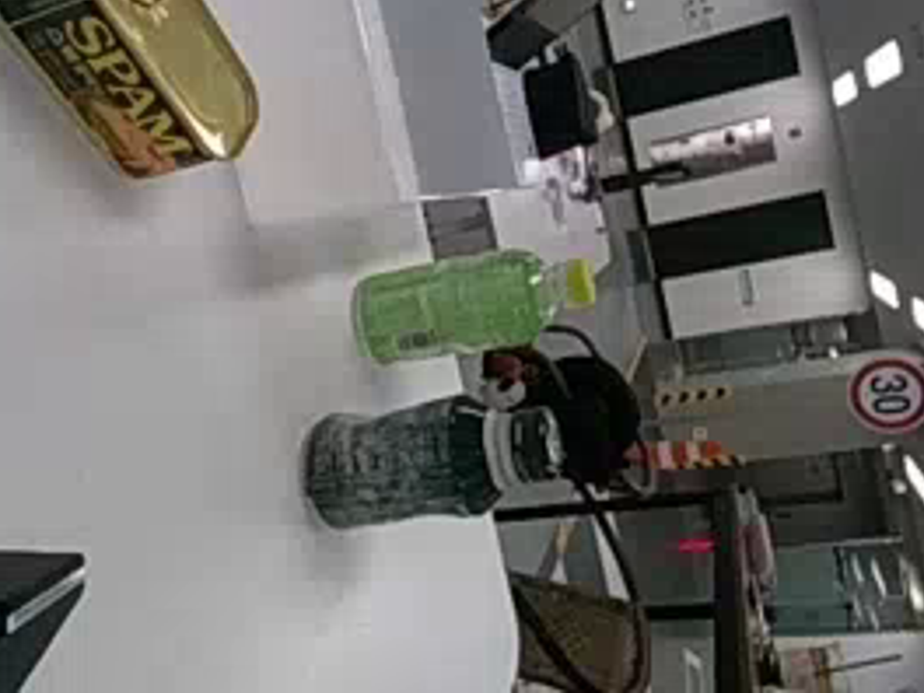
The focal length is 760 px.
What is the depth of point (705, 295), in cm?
894.2
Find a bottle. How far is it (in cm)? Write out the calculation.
Location: (460, 306)
Endpoints: (355, 322), (593, 285)
Span in the image = √((593 - 355)² + (322 - 285)²) = 241 px
Physical span ≈ 15.5 cm
Depth = focal length × physical span / span in the image = 760 × 15.5 / 241 = 48.9 cm
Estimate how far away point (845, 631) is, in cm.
905.5
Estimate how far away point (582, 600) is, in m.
1.573
